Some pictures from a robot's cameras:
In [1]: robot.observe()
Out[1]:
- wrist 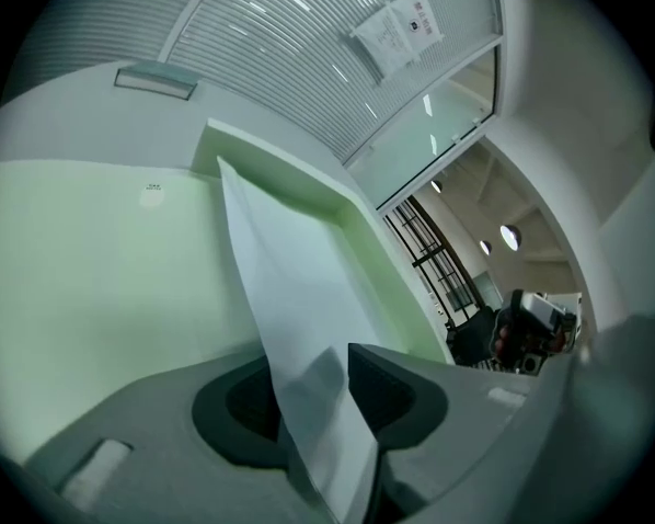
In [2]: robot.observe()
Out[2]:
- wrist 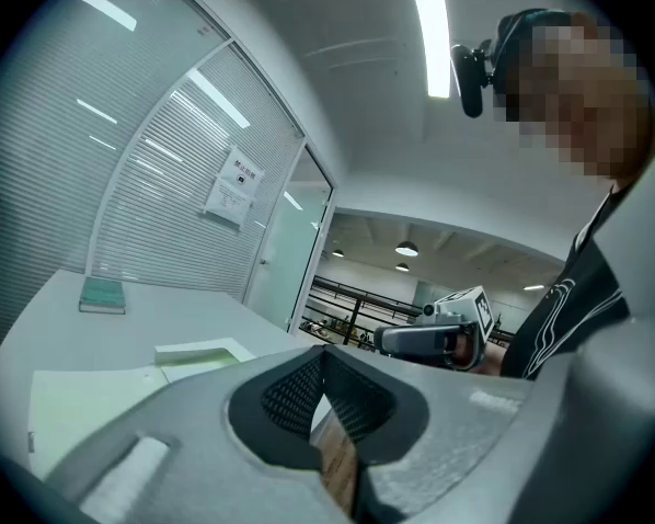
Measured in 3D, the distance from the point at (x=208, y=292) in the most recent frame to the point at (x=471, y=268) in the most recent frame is two hundred sixty-nine inches.
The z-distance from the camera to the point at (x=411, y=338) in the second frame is six inches.
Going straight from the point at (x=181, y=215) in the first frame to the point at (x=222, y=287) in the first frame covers three inches.
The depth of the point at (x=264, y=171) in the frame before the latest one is six inches.
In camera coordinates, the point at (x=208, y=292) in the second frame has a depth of thirty-seven inches.
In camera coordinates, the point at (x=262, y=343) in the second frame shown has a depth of twenty-four inches.
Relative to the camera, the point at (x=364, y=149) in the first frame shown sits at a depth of thirty-nine inches.
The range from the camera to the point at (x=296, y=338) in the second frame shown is thirty inches.
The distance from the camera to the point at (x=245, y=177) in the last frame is forty-two inches.
